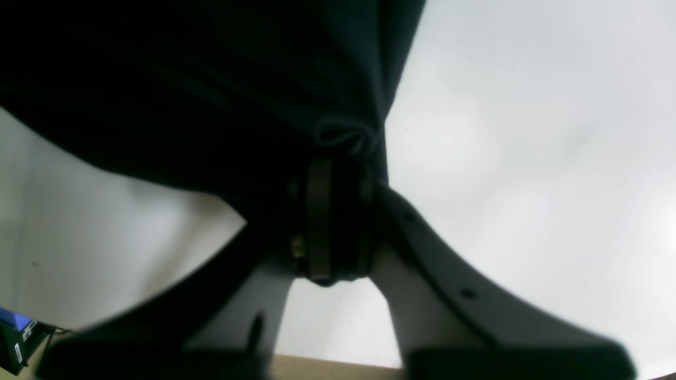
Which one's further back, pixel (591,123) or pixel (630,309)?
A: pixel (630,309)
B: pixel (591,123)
A

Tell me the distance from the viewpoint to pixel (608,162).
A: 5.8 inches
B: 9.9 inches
A

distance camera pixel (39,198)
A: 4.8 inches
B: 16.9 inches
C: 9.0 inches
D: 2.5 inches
A

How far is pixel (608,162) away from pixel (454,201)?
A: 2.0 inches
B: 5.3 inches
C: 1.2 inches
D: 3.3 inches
D

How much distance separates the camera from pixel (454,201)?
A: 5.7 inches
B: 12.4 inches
A

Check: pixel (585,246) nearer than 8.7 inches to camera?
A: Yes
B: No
A

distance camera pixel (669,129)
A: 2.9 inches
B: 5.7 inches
B

